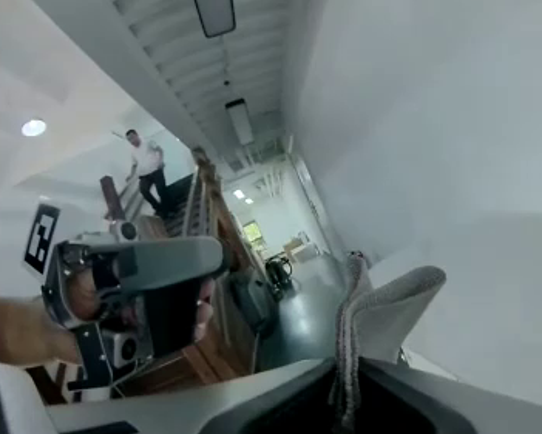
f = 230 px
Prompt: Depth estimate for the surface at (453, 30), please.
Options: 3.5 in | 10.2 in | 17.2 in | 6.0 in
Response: 17.2 in

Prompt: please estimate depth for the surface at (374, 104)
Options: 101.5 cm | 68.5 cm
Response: 101.5 cm

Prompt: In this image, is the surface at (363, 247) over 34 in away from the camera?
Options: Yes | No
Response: Yes

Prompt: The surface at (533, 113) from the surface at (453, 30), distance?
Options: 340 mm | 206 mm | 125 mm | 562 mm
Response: 340 mm

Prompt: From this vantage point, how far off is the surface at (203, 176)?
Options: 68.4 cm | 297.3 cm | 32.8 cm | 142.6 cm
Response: 297.3 cm

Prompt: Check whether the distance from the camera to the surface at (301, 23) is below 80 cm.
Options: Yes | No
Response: No

